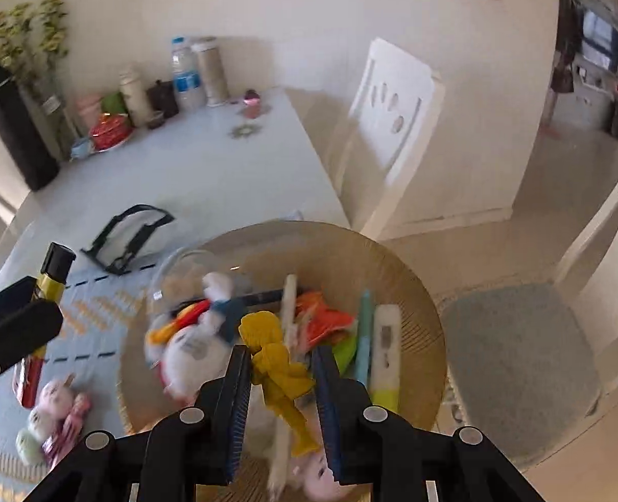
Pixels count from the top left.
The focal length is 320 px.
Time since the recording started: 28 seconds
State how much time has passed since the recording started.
28 seconds

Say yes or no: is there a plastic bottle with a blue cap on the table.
Yes, there is.

Distance of the yellow figurine at pixel (x=280, y=372) from the lens (inches)? Don't use digits.
four inches

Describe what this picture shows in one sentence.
A black gripper holds a small yellow figure above a round container of assorted toys and other small items, beside a white table and chairs.

Tell me how far it is between the yellow figurine at pixel (x=280, y=372) and the spot at (x=128, y=69). Give it in inches. Don't use digits.
thirty-five inches

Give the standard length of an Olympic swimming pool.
50 metres

Judging from the image, how far is the basket at pixel (x=423, y=321) from the point at pixel (x=53, y=272) (inches)? Don't use digits.
ten inches

What's the camera depth reading for the spot at (x=405, y=221) (inches)? Don't use digits.
fifty-three inches

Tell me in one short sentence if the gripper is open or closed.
The gripper is closed around an object.

